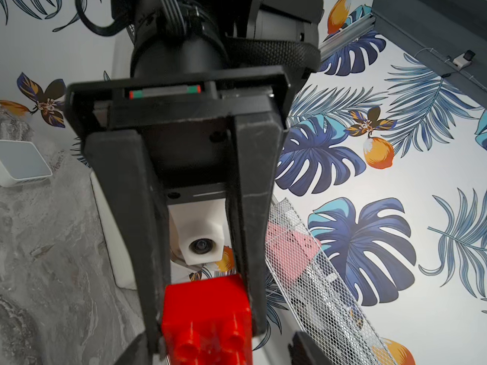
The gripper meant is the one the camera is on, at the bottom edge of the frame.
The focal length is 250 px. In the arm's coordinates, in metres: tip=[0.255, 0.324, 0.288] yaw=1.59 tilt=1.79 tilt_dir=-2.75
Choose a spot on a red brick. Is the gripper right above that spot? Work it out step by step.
Red brick: at (207, 326)
Spot straight below the gripper: (226, 347)
Gap right in the picture ~ -0.010 m
Gap up in the picture ~ -0.001 m
Picture right, in the arm's axes = (cos(yaw), sin(yaw)) = (cos(1.59), sin(1.59)) = (-0.019, 1.000)
Picture up, in the arm's axes = (-sin(yaw), cos(yaw)) = (-1.000, -0.019)
Move = gap right * picture right + gap up * picture up = -0.010 * (-0.019, 1.000) + (-0.001) * (-1.000, -0.019) = (0.001, -0.010) m
Target = tip + move = (0.255, 0.324) + (0.001, -0.010) = (0.256, 0.314) m
Length of the move = sqrt(0.001**2 + (-0.010)**2) = 0.010 m
Lined up (within 0.02 m)? 0.010 < 0.02, so yes
